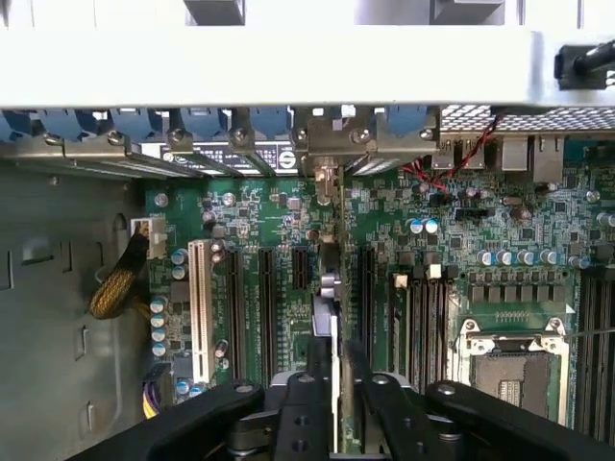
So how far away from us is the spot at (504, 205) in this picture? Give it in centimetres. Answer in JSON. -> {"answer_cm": 23.4}
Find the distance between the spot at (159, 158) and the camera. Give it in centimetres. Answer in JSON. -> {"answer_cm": 14.4}
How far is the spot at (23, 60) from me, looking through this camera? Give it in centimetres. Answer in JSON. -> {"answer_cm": 7.7}
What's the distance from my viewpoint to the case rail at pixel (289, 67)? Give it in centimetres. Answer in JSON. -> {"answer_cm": 8.0}
